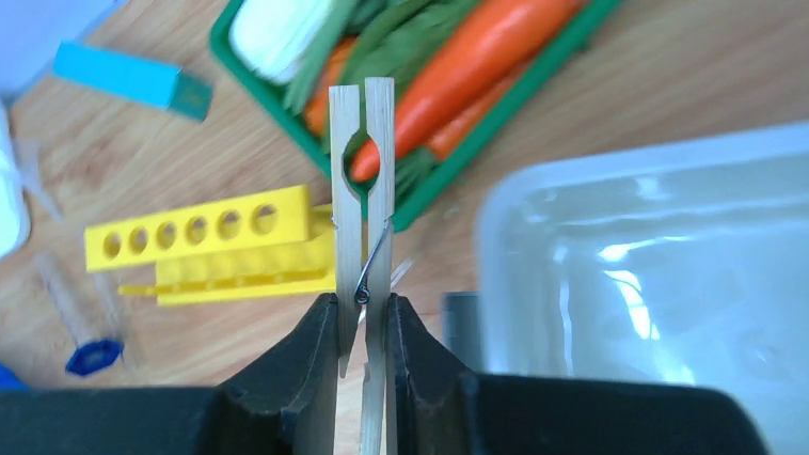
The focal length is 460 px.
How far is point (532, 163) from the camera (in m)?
0.340
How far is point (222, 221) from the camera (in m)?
0.349
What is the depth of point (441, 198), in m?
0.366
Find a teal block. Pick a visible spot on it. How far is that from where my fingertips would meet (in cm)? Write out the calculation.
Where the fingertips would meet: at (342, 309), depth ~ 14.9 cm
Teal block: at (146, 80), depth ~ 43.9 cm
Ahead = object depth - fingertip depth = 43.9 - 14.9 = 29.0 cm
Right of the fingertips ~ -20.0 cm
Down from the fingertips ~ -18.5 cm
Straight-line distance = sqrt(ahead**2 + right**2 + down**2) = sqrt(29.0**2 + (-20.0)**2 + (-18.5)**2) = 39.8 cm
